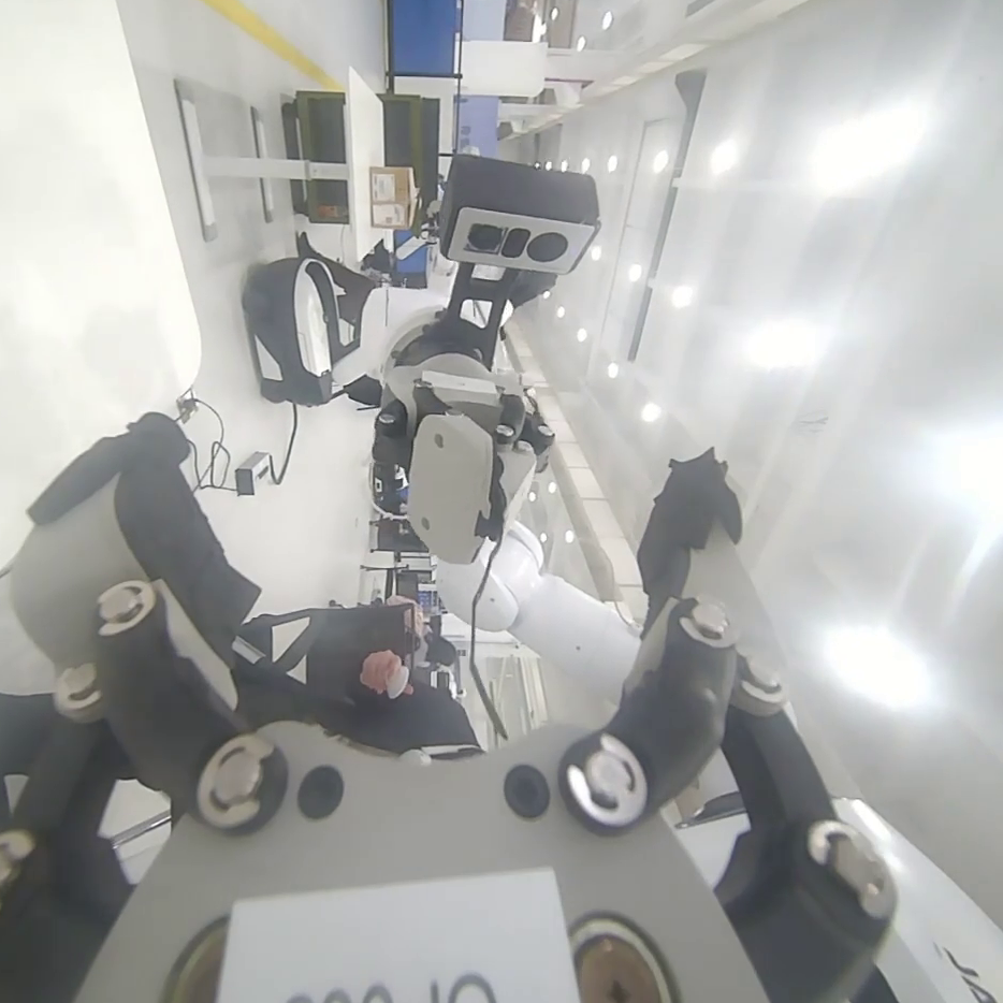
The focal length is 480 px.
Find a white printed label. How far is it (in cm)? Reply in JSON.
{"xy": [475, 948], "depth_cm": 4.8}
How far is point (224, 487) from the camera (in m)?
2.035
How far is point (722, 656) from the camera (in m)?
0.072
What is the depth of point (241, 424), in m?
2.195
